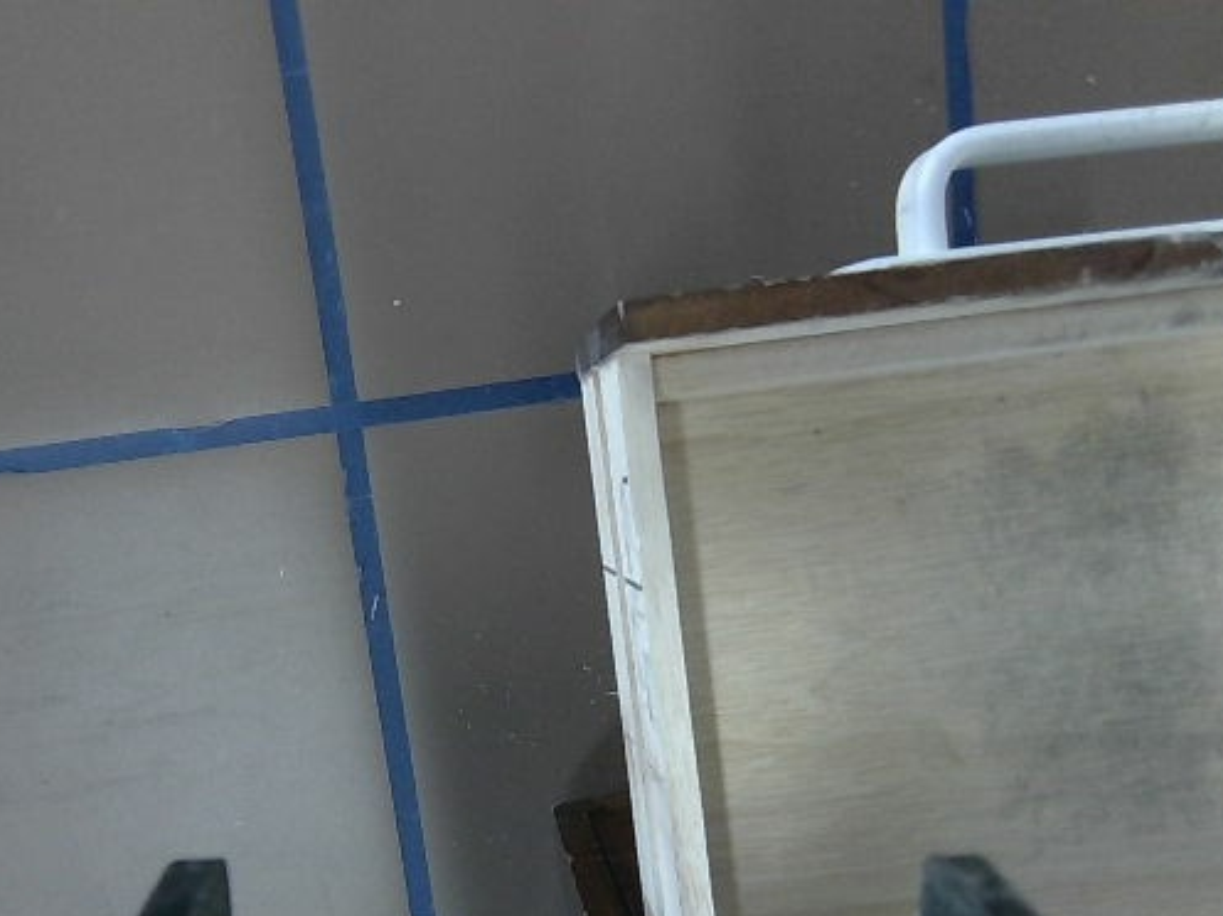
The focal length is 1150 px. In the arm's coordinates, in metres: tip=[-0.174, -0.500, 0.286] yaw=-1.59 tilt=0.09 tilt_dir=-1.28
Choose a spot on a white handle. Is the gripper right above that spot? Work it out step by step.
White handle: at (1214, 121)
Where the gripper would land: (476, 555)
Error right in the image ~ 0.181 m
Error up in the image ~ 0.127 m
Image right, in the arm's axes = (cos(yaw), sin(yaw)) = (cos(-1.59), sin(-1.59)) = (-0.019, -1.000)
Image up, in the arm's axes = (-sin(yaw), cos(yaw)) = (1.000, -0.019)
Move = error right * image right + error up * image up = 0.181 * (-0.019, -1.000) + 0.127 * (1.000, -0.019) = (0.124, -0.183) m
New position = tip + move = (-0.174, -0.500) + (0.124, -0.183) = (-0.050, -0.683) m
Length of the move = sqrt(0.124**2 + (-0.183)**2) = 0.221 m
Lined up (within 0.02 m)? 0.221 >= 0.02, so no
